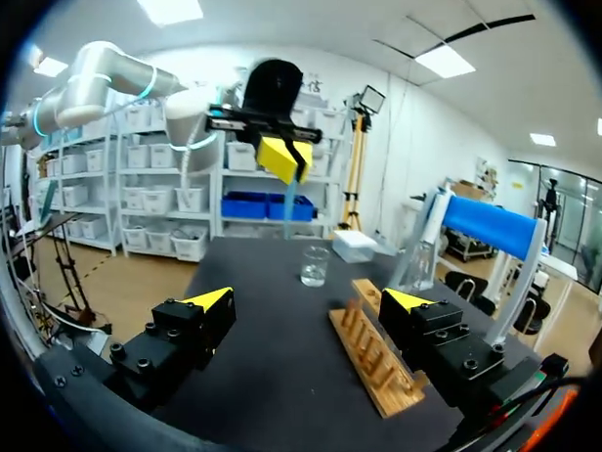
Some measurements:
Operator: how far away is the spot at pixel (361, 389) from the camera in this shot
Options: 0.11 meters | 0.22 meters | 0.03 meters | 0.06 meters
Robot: 0.22 meters
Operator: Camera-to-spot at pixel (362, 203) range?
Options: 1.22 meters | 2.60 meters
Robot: 2.60 meters
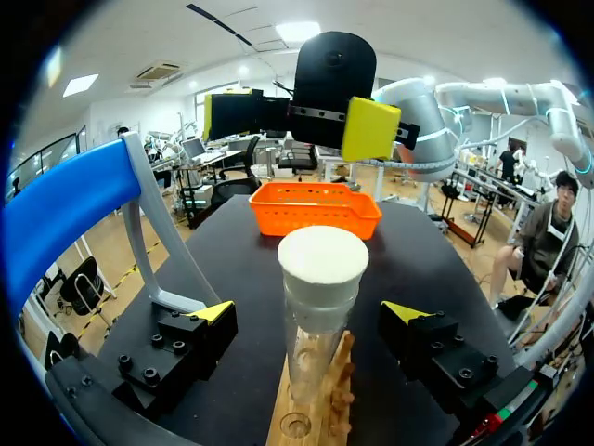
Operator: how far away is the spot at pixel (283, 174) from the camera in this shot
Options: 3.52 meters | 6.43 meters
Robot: 3.52 meters
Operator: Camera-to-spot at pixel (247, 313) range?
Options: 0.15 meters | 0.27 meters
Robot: 0.27 meters
